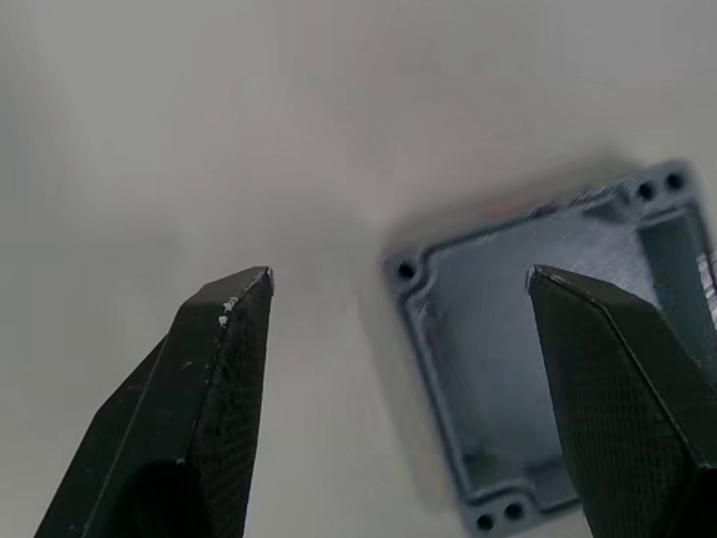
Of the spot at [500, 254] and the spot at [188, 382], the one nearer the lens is the spot at [188, 382].
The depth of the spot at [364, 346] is 0.145 m.
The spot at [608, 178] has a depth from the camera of 0.149 m.
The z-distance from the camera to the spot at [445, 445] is 0.141 m.
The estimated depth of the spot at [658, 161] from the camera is 0.150 m.
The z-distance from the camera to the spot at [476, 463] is 0.144 m.
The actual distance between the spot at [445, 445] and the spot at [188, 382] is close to 0.091 m.
